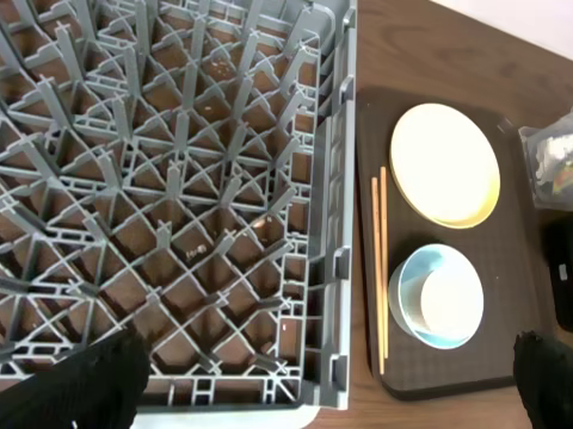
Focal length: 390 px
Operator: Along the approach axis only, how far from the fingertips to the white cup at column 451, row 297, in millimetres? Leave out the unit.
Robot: 257
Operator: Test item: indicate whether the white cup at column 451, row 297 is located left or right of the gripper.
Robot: right
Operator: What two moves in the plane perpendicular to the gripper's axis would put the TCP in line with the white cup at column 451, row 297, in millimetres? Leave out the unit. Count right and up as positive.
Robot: [130, -184]
